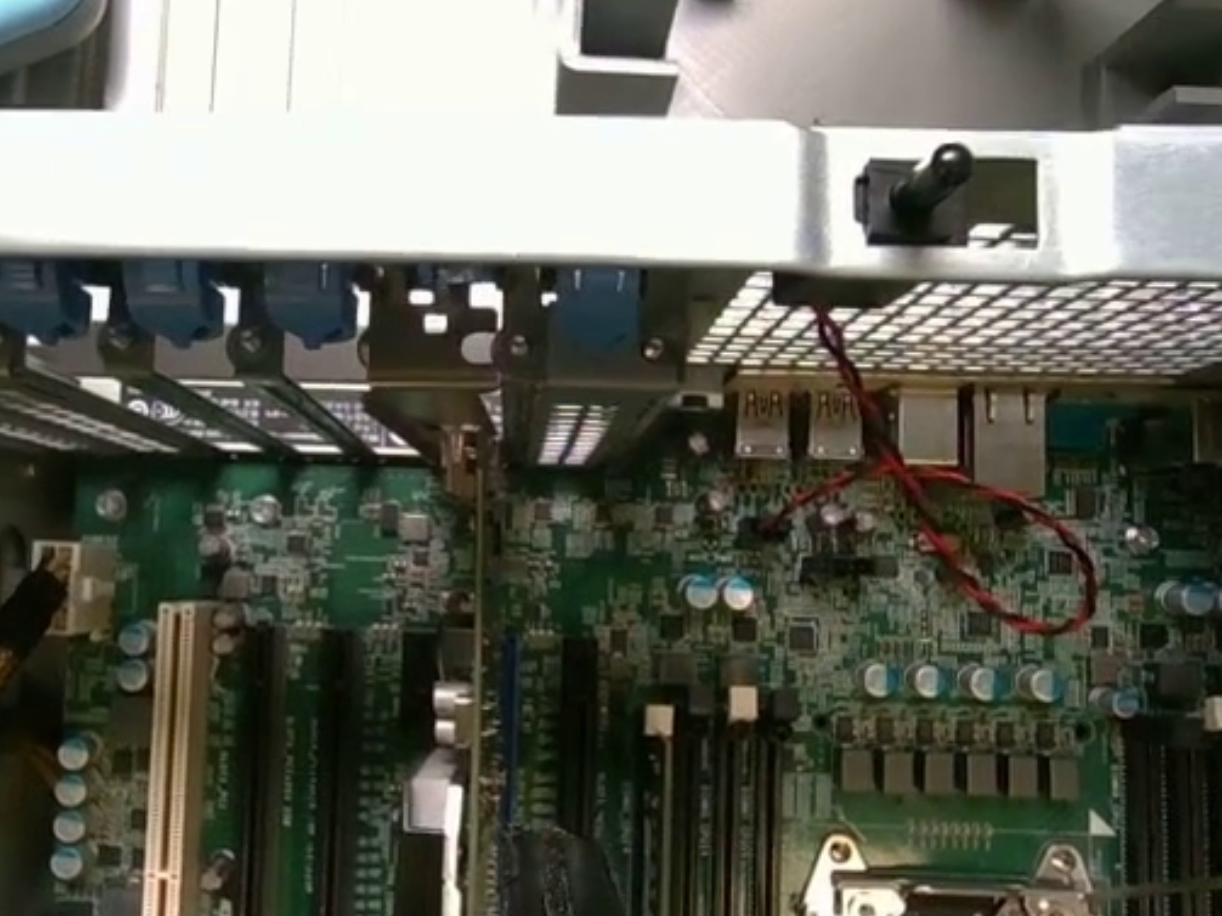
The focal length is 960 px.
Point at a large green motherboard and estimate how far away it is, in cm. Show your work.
Position in the image: (732, 700)
Endpoints: (66, 707), (1205, 738)
Span in the image = sqrt((1205 - 66)^2 + (738 - 707)^2) = 1139 px
Physical span: about 28.3 cm
Depth = focal length * physical span / span in the image = 960 * 28.3 / 1139 = 23.9 cm
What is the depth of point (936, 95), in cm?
26.7
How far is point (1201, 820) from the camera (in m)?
0.237
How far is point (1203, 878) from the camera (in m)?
0.236
